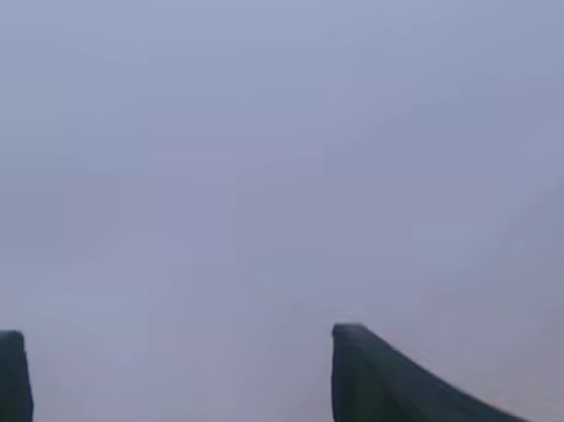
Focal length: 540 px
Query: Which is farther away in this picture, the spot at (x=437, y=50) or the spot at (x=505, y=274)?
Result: the spot at (x=505, y=274)
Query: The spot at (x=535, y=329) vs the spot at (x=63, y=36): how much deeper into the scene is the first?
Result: ~27.9 cm
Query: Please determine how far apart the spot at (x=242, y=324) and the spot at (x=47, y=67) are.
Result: ~18.0 cm
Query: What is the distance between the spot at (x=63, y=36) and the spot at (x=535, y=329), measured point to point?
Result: ~43.1 cm
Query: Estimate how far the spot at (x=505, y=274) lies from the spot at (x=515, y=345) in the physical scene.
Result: ~10.7 cm
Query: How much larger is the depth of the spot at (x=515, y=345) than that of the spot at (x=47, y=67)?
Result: ~27.6 cm
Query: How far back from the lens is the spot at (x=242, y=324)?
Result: ~30.7 cm
